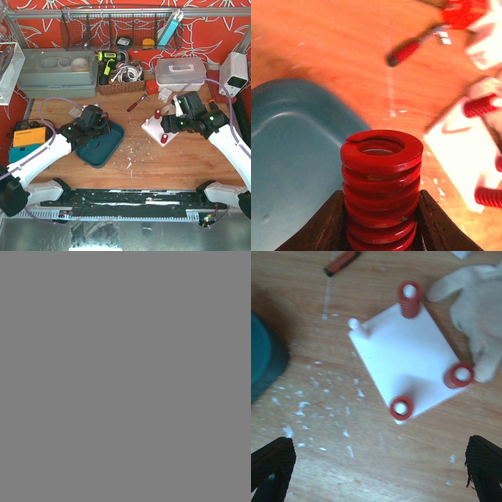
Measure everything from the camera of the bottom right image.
how much further forward from the jaw tips to the white peg plate at (406, 355)
A. 20.9 centimeters
B. 41.8 centimeters
Answer:
A.
Should the hand be moved left or right to match up with the white peg plate at (406, 355)?
A. right
B. left
Answer:
A.
